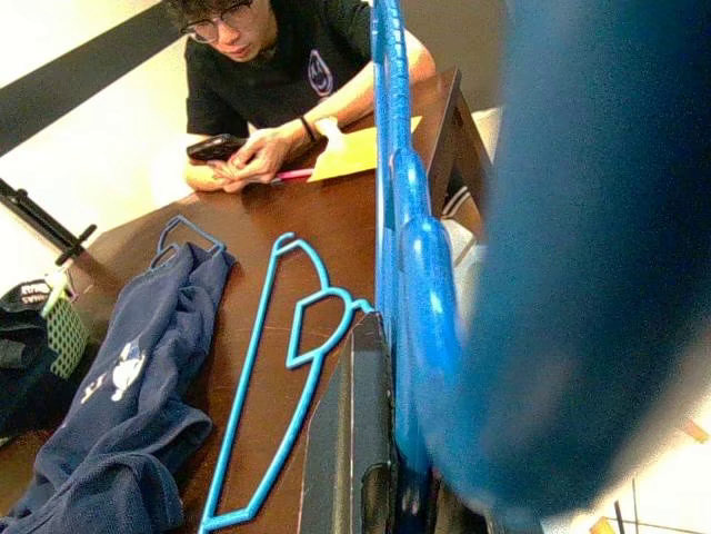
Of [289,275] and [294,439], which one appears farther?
[289,275]

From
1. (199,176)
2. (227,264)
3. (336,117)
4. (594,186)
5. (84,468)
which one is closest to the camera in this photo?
(594,186)

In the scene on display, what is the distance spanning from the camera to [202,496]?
30.3 centimetres

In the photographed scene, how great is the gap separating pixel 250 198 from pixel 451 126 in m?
0.351

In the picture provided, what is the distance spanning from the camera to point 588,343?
0.047 meters

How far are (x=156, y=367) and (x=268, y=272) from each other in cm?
16.4

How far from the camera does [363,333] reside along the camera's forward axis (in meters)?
0.088

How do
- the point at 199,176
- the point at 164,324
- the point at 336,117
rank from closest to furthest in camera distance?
the point at 164,324 → the point at 336,117 → the point at 199,176

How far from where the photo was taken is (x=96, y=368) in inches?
17.85

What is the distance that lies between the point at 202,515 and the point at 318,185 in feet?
1.434

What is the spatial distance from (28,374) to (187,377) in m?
0.226

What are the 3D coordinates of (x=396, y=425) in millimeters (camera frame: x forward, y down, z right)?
(64, 25, 5)

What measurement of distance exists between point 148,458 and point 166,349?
0.414 ft

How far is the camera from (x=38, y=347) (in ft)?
1.703

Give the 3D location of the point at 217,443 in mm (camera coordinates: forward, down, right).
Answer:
(336, 142, -107)

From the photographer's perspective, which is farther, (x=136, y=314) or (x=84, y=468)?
(x=136, y=314)

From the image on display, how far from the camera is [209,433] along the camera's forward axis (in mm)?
347

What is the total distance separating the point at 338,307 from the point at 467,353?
0.335 metres

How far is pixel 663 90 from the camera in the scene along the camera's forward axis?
44 mm

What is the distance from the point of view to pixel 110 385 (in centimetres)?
37.9

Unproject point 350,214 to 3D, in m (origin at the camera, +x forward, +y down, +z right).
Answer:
(0.502, -0.045, -0.009)

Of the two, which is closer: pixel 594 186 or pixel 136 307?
pixel 594 186

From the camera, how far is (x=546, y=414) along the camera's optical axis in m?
0.048
